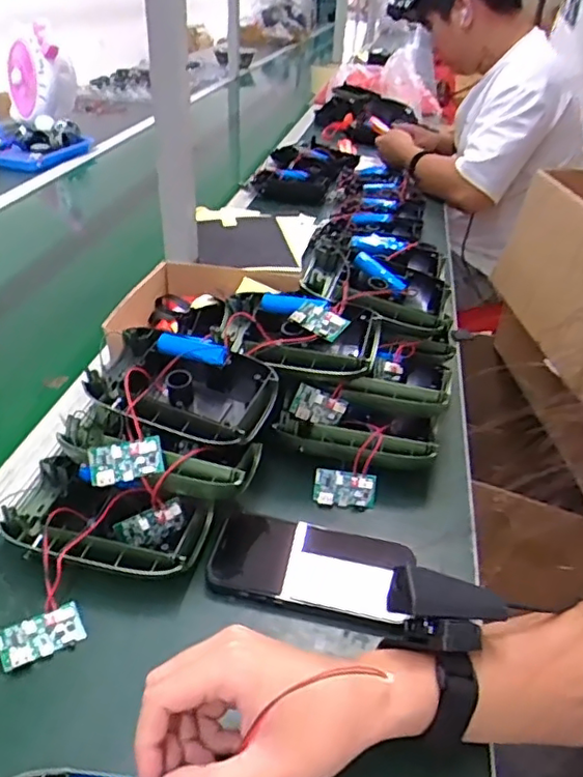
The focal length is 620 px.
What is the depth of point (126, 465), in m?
0.478
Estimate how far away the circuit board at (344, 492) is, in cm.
56.5
